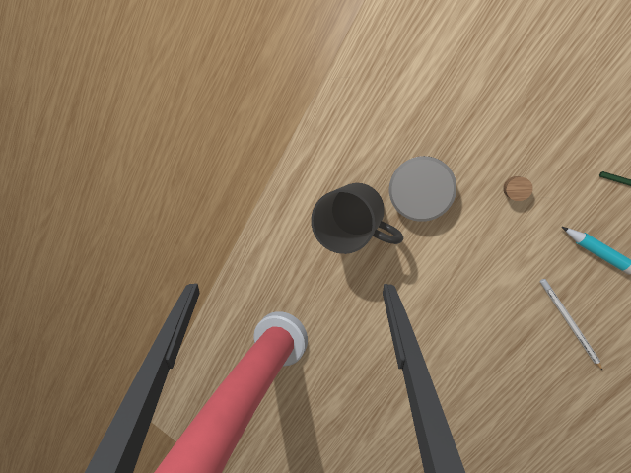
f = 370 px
Q: how far the mug at (351, 219) from the pencil at (571, 322)
A rough figure will do.
A: ~323 mm
Q: Hey, which is nearer the camera, the cylinder at (518, 188) or the spot at pixel (35, 460)?
A: the cylinder at (518, 188)
Q: For this image, determine the depth of the can at (422, 188). A rough figure will do.
A: ~479 mm
Q: Is it the case that the spot at pixel (150, 167) lies farther from the camera than the pencil at (571, 322)? Answer yes or no.
A: yes
Q: Quick check: how far is the marker at (600, 249) from the can at (422, 188)? A rough figure will do.
A: ~227 mm
Q: Along the viewing direction, how far away is the marker at (600, 249)? A rough figure will do.
A: ~454 mm
Q: From the camera, how far is the mug at (351, 219)? A rough figure will do.
A: ~546 mm
